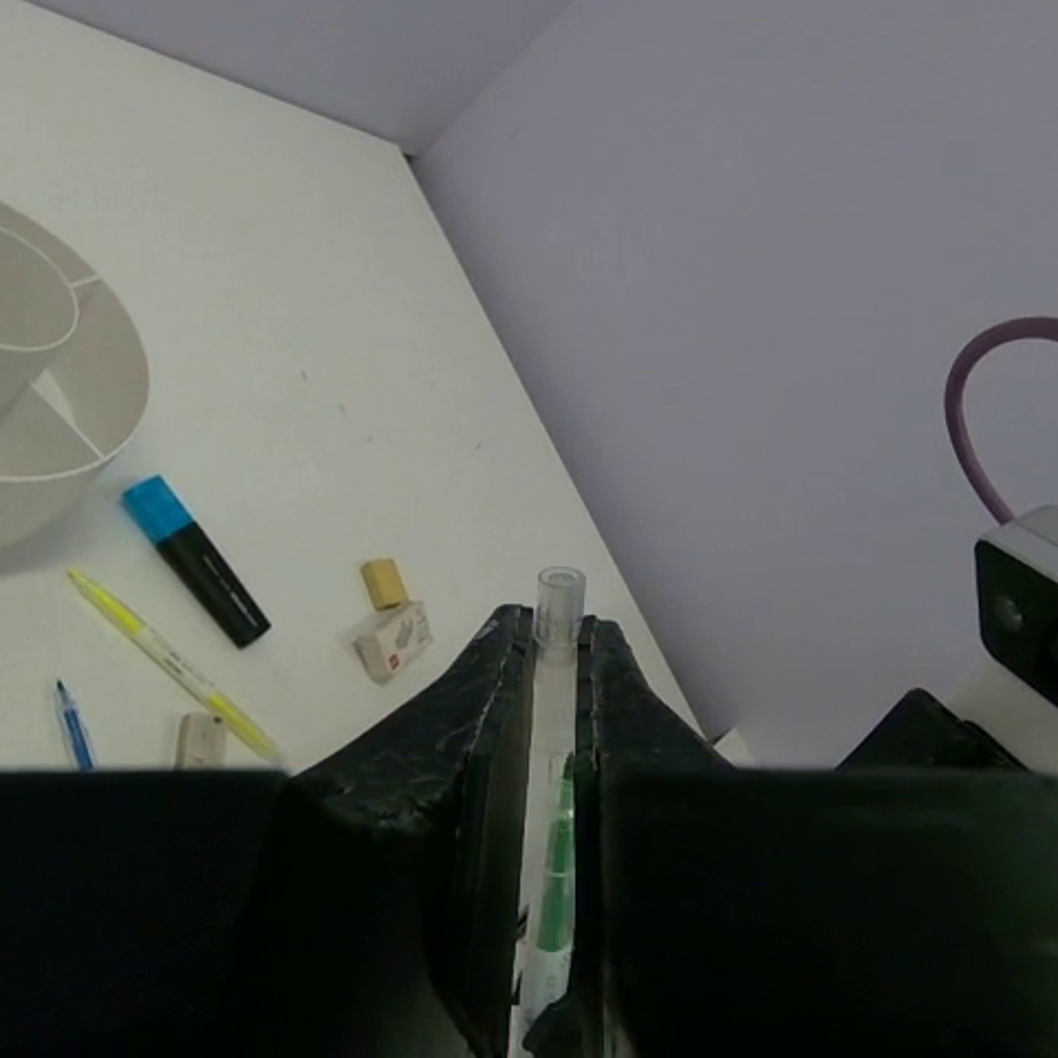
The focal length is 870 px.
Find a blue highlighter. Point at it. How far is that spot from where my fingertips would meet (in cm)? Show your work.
Where the fingertips would meet: at (555, 634), depth: about 14.9 cm
Blue highlighter: at (197, 563), depth: about 46.6 cm
Forward = object depth - fingertip depth = 46.6 - 14.9 = 31.7 cm
Right of the fingertips: about -20.7 cm
Down from the fingertips: about -0.3 cm
Straight-line distance = sqrt(forward^2 + right^2 + down^2) = sqrt(31.7^2 + (-20.7)^2 + (-0.3)^2) = 37.9 cm
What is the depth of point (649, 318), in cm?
85.4
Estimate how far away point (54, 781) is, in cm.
3.4
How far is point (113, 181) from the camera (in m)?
0.57
